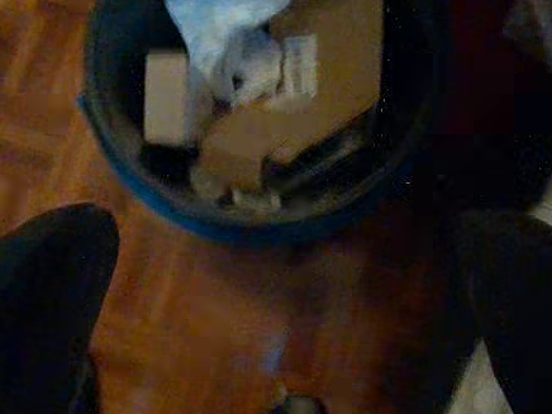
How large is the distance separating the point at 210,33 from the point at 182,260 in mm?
296

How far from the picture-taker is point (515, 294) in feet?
0.275

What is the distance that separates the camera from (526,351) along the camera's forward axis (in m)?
0.082

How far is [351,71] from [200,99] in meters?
0.154

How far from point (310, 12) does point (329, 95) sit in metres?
0.088

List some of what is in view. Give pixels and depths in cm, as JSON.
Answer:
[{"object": "trash bin", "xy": [260, 81], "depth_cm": 55.7}]

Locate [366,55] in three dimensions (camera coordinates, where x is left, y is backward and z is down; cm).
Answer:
(-8.2, -46.2, -13.9)

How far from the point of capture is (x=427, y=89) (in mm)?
391

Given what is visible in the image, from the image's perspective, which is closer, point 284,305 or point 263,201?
point 263,201

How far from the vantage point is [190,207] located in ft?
1.290

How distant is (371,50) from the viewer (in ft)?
1.494

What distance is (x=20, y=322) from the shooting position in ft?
0.218

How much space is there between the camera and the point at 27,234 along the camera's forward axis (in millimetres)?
77

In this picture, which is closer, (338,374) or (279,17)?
(279,17)

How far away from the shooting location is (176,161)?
1.719ft

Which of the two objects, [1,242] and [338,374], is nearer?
[1,242]

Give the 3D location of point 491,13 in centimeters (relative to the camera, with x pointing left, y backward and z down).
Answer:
(-19.1, -44.8, -17.2)

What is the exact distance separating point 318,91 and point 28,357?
0.474 metres
